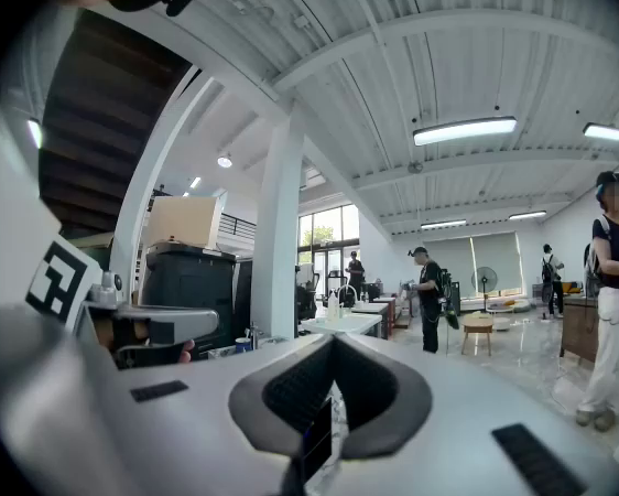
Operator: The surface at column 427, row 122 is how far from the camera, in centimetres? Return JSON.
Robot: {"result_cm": 134.8}
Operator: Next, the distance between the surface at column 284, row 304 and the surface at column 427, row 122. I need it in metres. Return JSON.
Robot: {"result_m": 2.369}
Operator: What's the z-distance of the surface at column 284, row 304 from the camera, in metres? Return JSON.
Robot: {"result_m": 1.097}
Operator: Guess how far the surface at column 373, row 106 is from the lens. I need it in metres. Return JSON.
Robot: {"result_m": 1.345}
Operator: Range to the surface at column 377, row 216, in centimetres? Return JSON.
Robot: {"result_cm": 378.5}
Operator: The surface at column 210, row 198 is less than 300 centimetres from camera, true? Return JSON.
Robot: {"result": true}
